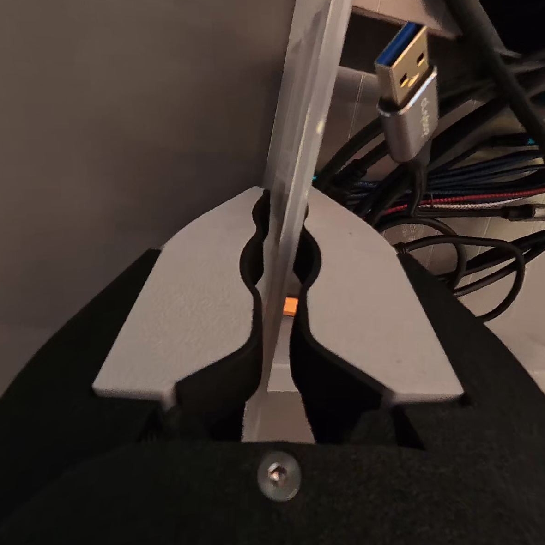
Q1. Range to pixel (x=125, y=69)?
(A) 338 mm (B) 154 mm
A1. (B)

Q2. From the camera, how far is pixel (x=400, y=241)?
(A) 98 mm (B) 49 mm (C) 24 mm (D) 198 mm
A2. (D)

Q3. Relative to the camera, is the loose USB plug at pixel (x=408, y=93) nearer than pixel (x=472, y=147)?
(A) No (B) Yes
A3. (B)

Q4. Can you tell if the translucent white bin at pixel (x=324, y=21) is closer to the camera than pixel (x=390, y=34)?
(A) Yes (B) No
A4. (A)

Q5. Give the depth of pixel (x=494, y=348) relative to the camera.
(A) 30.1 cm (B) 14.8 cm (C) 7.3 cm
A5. (C)

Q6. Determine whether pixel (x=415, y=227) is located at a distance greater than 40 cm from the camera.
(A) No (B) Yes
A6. (A)

